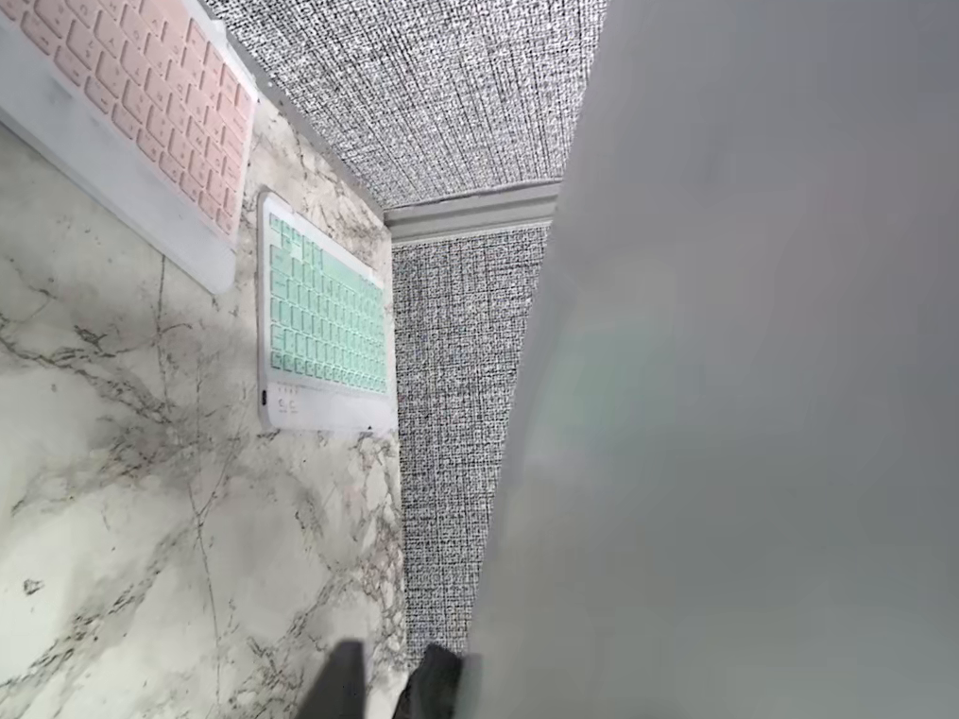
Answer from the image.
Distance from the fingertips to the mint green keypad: 431 millimetres.
